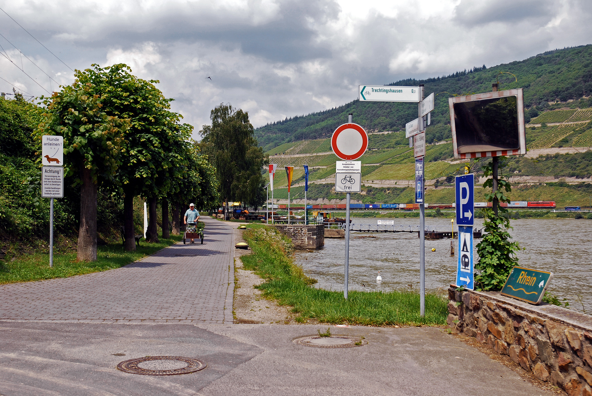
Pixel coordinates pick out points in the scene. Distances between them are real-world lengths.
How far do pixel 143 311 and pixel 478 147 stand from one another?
18.8 feet

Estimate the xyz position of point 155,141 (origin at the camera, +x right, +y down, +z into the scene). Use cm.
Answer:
(-497, -200, 1702)

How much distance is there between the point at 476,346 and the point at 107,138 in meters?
11.7

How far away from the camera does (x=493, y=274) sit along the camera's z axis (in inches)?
251

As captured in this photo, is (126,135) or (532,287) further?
(126,135)

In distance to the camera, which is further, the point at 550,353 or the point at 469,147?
the point at 469,147

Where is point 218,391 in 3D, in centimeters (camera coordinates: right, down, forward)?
(-69, 172, 429)

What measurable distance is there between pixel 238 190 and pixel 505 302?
55345mm

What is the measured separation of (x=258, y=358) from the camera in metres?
5.32

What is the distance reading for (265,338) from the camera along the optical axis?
20.6 feet

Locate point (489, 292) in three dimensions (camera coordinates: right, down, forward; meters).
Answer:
(2.50, 1.22, 6.24)

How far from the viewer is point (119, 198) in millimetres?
18922

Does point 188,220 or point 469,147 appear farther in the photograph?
point 188,220

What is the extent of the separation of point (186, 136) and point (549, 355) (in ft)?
57.0

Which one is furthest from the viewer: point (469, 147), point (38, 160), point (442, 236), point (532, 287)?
point (442, 236)

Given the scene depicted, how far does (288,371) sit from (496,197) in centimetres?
382

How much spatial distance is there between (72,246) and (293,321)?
37.3 feet

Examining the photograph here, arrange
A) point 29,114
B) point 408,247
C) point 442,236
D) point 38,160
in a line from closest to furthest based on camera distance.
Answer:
point 38,160
point 29,114
point 408,247
point 442,236

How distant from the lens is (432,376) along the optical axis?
4797 millimetres

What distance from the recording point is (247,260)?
16359mm

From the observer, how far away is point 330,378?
4715 mm

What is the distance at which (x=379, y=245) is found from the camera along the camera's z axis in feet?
185

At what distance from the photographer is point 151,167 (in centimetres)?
1727
